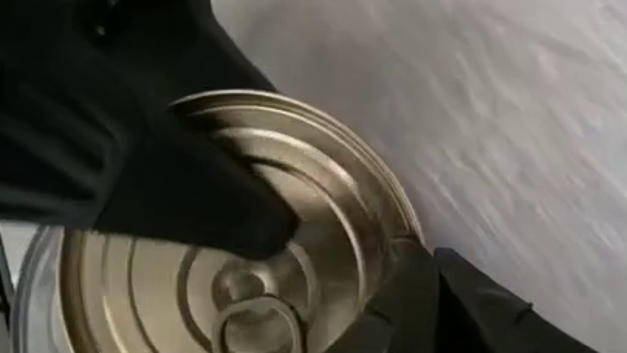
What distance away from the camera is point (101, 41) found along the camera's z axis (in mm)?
166

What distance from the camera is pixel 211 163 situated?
0.12 metres

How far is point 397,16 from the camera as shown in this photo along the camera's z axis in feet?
0.55

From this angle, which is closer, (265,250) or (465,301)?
(465,301)

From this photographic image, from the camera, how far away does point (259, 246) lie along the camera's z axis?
12.5 centimetres

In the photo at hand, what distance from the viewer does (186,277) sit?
139 millimetres

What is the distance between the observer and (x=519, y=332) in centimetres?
6.5

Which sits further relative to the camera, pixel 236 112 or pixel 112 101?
pixel 236 112

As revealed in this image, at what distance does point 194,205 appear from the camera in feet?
0.38

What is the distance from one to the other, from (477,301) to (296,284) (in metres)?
0.07

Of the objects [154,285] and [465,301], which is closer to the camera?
[465,301]

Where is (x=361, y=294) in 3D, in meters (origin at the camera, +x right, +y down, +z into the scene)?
(0.012, 0.030, 0.126)

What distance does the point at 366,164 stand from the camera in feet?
0.42

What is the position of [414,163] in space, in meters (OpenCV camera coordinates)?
(0.031, -0.004, 0.154)

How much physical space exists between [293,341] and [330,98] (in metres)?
0.09

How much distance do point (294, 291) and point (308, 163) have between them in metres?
0.03

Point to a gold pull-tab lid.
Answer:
(225, 256)

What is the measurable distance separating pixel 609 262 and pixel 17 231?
0.963ft
